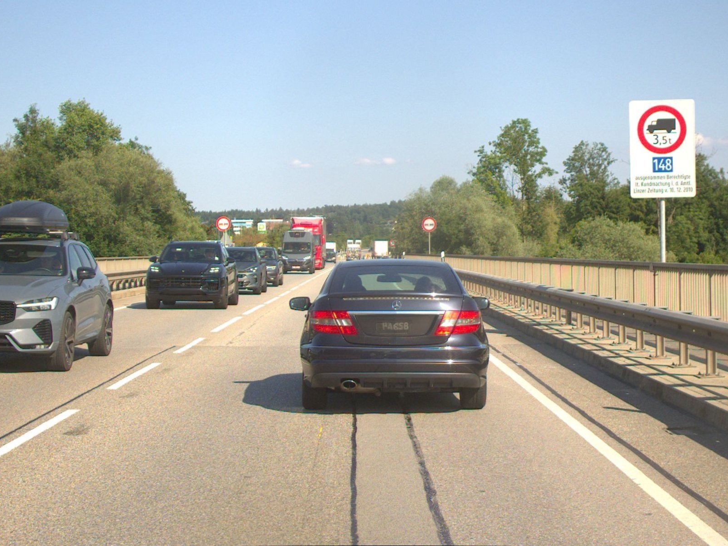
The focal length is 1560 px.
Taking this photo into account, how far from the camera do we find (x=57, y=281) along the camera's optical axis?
19.4 m

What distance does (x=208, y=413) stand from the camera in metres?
14.6

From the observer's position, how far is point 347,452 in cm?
1171

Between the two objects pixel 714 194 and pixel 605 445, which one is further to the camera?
pixel 714 194

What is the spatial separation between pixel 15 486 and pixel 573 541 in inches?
147

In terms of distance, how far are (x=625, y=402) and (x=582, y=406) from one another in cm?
68

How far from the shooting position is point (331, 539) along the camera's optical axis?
8.21 meters

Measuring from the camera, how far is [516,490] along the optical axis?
993cm

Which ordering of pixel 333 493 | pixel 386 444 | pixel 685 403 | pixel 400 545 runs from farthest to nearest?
pixel 685 403 > pixel 386 444 > pixel 333 493 > pixel 400 545

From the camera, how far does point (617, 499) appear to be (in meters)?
9.63

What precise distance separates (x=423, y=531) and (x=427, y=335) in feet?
15.1

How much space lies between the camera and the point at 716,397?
14.4m

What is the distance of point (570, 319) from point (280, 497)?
18.4 metres

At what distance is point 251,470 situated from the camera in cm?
1069

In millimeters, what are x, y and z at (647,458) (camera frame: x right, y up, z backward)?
(2071, -1351, -11399)

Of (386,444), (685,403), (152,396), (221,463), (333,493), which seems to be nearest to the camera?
(333,493)

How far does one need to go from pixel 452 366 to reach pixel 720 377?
4.29 m

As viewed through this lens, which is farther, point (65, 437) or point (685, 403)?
point (685, 403)

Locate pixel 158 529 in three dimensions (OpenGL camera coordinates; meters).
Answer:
(-1.13, -1.40, -8.57)

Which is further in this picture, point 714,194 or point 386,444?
point 714,194

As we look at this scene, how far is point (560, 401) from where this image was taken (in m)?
15.6

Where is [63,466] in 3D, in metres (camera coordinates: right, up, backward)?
(-2.09, -1.34, -10.89)

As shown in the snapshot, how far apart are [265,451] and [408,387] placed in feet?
5.30
